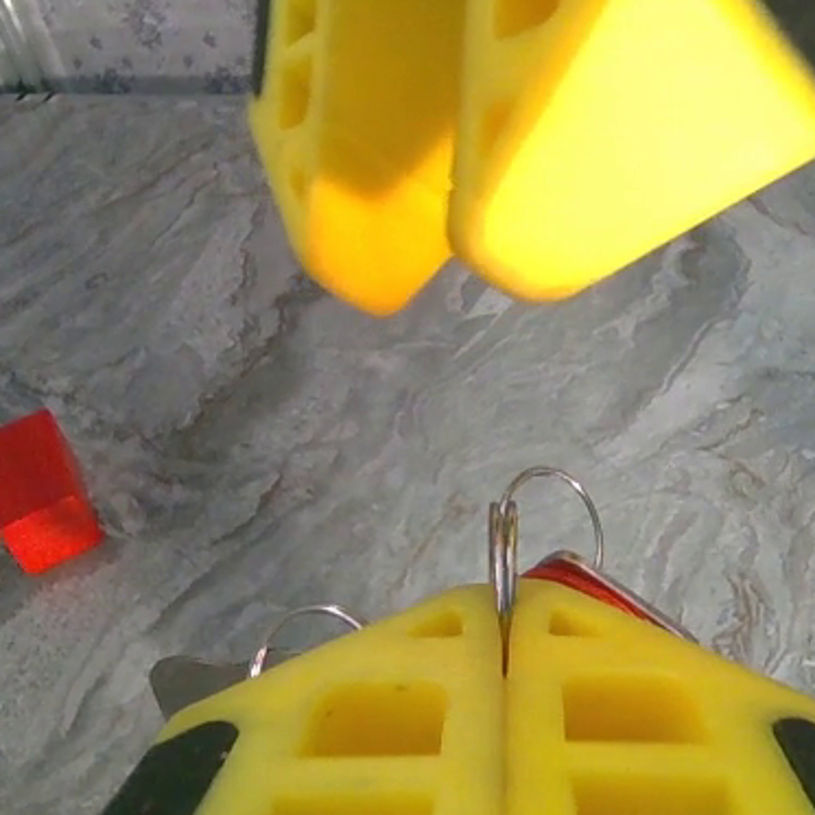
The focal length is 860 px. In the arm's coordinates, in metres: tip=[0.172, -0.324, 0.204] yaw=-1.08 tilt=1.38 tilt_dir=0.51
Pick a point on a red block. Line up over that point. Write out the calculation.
Red block: pixel (36, 490)
Where the gripper would land: below the picture
Gap right in the picture ~ -0.195 m
Gap up in the picture ~ 0.168 m
Picture right, in the arm's axes = (cos(yaw), sin(yaw)) = (cos(-1.08), sin(-1.08)) = (0.471, -0.882)
Picture up, in the arm's axes = (-sin(yaw), cos(yaw)) = (0.882, 0.471)
Move = gap right * picture right + gap up * picture up = -0.195 * (0.471, -0.882) + 0.168 * (0.882, 0.471) = (0.056, 0.251) m
Goal = tip + move = (0.172, -0.324) + (0.056, 0.251) = (0.228, -0.073) m
Length of the move = sqrt(0.056**2 + 0.251**2) = 0.257 m
Lined up before the move (within 0.02 m)? 0.257 >= 0.02, so no
